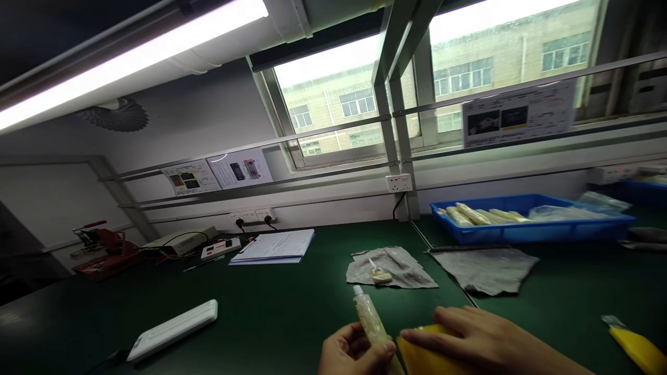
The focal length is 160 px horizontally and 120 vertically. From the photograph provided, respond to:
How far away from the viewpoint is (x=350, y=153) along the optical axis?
806 millimetres

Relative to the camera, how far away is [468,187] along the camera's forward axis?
0.733 meters

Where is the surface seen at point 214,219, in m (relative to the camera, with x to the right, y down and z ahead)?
(-0.682, 0.237, 0.953)

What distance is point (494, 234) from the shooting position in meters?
0.465

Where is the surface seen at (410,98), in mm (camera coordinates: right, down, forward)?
(355, -537, 728)

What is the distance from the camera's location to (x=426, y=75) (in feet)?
2.066

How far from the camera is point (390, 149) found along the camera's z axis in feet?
2.045

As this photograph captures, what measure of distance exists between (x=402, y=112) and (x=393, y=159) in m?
0.213

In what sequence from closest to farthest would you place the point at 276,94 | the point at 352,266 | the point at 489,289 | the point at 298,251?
the point at 489,289 < the point at 352,266 < the point at 298,251 < the point at 276,94

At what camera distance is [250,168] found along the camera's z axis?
74.5 centimetres

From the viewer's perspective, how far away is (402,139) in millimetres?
609

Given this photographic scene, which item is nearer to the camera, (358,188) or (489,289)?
(489,289)

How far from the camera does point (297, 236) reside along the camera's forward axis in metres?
0.755

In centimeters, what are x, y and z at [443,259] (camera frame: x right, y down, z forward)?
(31.8, 26.3, 46.1)

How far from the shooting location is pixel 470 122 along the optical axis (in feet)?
1.774

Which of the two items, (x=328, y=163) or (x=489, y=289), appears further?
(x=328, y=163)

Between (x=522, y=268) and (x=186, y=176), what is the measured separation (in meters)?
1.307

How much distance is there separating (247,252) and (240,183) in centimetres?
40.9

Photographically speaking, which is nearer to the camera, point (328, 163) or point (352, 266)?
point (352, 266)

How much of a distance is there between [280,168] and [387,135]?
505 millimetres

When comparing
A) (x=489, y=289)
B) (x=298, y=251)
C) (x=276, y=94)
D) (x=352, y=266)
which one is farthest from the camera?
(x=276, y=94)

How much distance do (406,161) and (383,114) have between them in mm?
239

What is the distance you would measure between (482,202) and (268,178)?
0.889 metres
